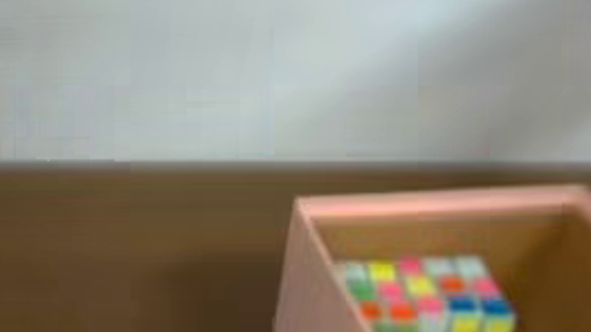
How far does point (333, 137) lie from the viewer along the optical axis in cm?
71.0

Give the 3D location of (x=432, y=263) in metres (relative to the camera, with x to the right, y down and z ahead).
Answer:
(0.083, 0.062, 0.486)

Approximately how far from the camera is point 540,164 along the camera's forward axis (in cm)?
76.1

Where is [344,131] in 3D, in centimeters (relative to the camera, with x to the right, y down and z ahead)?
(4.2, -3.2, 71.0)

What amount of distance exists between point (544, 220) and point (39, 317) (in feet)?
1.09

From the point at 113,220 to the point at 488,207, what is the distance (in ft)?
0.93

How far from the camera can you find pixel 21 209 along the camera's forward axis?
0.58 metres

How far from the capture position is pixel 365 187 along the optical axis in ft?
2.25

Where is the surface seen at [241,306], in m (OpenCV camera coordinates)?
(-0.039, 0.099, 0.514)

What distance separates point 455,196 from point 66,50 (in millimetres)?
343

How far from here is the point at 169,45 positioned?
632mm

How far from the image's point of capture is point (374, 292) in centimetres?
45.1

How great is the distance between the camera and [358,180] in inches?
27.30

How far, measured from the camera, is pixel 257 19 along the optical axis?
0.64 metres

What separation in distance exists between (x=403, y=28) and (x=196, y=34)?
179mm

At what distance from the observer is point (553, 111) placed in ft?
2.44
